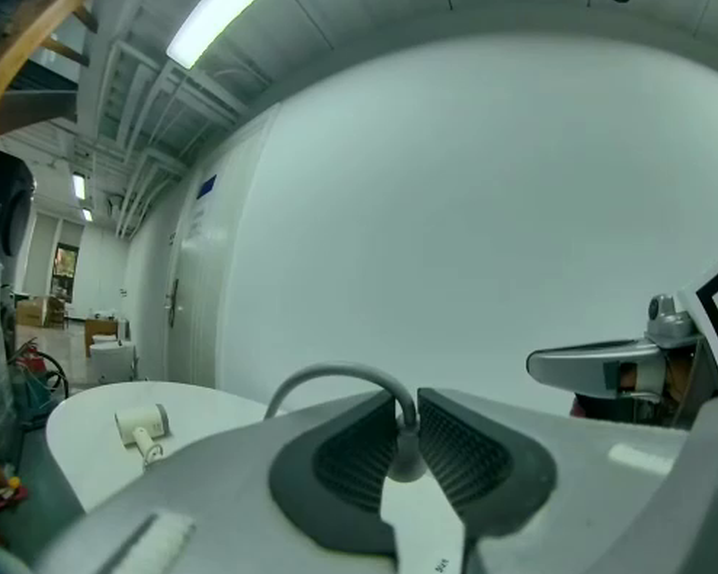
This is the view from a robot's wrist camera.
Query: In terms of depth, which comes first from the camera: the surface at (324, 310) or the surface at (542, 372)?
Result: The surface at (542, 372).
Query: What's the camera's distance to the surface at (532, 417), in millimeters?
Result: 57 millimetres.
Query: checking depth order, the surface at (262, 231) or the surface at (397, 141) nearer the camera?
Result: The surface at (397, 141).
